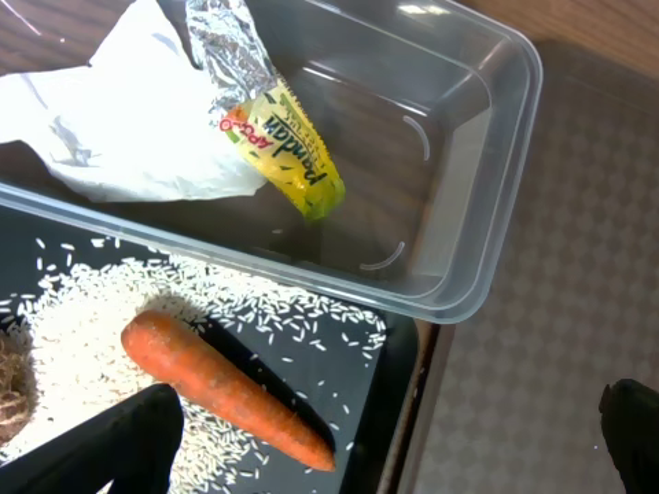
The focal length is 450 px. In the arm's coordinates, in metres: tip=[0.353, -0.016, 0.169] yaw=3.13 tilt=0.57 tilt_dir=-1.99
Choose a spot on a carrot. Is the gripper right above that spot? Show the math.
Carrot: at (168, 350)
Spot straight below the gripper: (319, 322)
Offset right in the picture ~ -0.077 m
Offset up in the picture ~ -0.010 m
Picture right, in the arm's axes = (cos(yaw), sin(yaw)) = (cos(3.13), sin(3.13)) = (-1.000, 0.012)
Picture up, in the arm's axes = (-sin(yaw), cos(yaw)) = (-0.012, -1.000)
Move = offset right * picture right + offset up * picture up = -0.077 * (-1.000, 0.012) + (-0.010) * (-0.012, -1.000) = (0.077, 0.009) m
New position = tip + move = (0.353, -0.016) + (0.077, 0.009) = (0.430, -0.007) m
Distance to move = sqrt(0.077**2 + 0.009**2) = 0.078 m
Lined up (within 0.02 m)? 0.078 >= 0.02, so no
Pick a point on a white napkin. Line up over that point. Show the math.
White napkin: at (110, 117)
Spot straight below the gripper: (319, 322)
Offset right in the picture ~ -0.112 m
Offset up in the picture ~ 0.110 m
Picture right, in the arm's axes = (cos(yaw), sin(yaw)) = (cos(3.13), sin(3.13)) = (-1.000, 0.012)
Picture up, in the arm's axes = (-sin(yaw), cos(yaw)) = (-0.012, -1.000)
Move = offset right * picture right + offset up * picture up = -0.112 * (-1.000, 0.012) + 0.110 * (-0.012, -1.000) = (0.111, -0.111) m
New position = tip + move = (0.353, -0.016) + (0.111, -0.111) = (0.464, -0.127) m
Distance to move = sqrt(0.111**2 + (-0.111)**2) = 0.157 m
Lined up before the move (within 0.02 m)? 0.157 >= 0.02, so no
